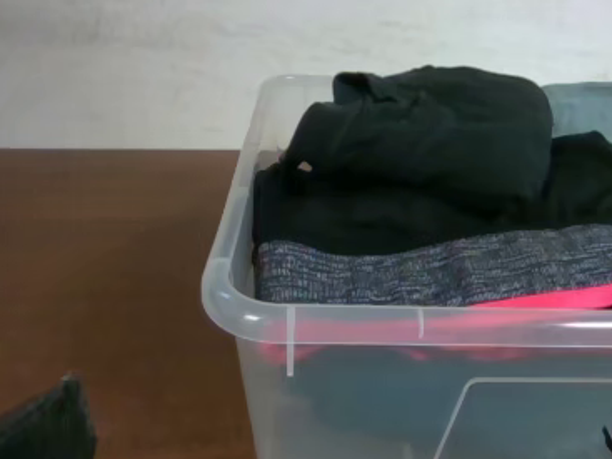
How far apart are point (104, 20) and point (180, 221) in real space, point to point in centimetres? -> Point (180, 221) lies at a distance from point (104, 20) of about 23.0 cm.
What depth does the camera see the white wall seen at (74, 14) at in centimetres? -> The white wall seen at (74, 14) is at a depth of 55.0 cm.
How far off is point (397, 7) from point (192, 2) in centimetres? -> As the crow flies, point (192, 2) to point (397, 7) is 21.0 cm.
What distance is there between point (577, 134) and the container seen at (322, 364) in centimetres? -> The real-world distance between point (577, 134) and the container seen at (322, 364) is approximately 23.3 cm.
